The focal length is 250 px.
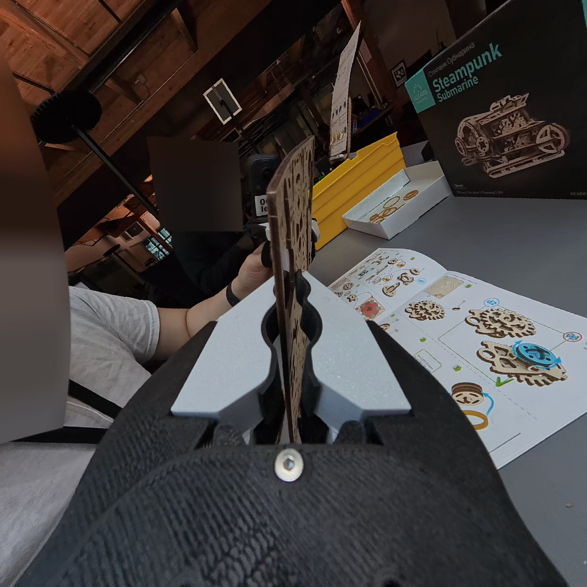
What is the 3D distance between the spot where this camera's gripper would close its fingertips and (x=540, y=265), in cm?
21.0

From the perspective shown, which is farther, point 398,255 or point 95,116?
point 95,116

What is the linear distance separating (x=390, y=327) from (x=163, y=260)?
5.038ft

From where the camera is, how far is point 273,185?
93mm

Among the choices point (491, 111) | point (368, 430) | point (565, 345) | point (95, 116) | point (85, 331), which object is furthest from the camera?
point (95, 116)

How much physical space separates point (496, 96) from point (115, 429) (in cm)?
35.9

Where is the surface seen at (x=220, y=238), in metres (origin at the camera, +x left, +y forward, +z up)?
(0.318, 1.079, 0.242)

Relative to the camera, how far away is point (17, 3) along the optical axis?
2250 mm

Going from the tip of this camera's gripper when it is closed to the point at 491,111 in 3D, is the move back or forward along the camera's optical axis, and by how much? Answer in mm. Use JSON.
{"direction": "forward", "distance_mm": 89}

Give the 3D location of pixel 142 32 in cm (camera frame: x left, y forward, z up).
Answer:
(177.9, 289.2, 306.8)

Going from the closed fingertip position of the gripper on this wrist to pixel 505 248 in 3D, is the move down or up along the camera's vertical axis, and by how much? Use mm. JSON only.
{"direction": "up", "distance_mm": 31}

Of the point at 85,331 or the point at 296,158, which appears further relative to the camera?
the point at 85,331

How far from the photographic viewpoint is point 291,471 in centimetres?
5.2

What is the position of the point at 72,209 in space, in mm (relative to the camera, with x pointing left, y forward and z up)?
(4110, 4576, 1559)

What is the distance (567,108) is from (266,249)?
286 millimetres

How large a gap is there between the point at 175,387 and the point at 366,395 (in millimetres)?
54

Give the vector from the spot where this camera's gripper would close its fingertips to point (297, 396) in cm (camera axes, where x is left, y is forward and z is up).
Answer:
(-0.4, 1.1, -8.2)

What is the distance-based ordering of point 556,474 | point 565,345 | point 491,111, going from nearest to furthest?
point 556,474, point 565,345, point 491,111

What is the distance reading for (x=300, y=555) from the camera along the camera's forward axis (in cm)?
3.9

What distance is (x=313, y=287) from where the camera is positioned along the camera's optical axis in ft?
0.378

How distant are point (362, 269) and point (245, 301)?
0.946 feet

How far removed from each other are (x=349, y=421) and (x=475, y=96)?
1.106 ft

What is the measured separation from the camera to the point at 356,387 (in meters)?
0.070

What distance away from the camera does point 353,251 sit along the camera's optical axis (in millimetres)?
454

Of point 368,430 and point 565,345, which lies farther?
point 565,345

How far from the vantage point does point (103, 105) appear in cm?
392.6

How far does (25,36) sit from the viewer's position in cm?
250.2
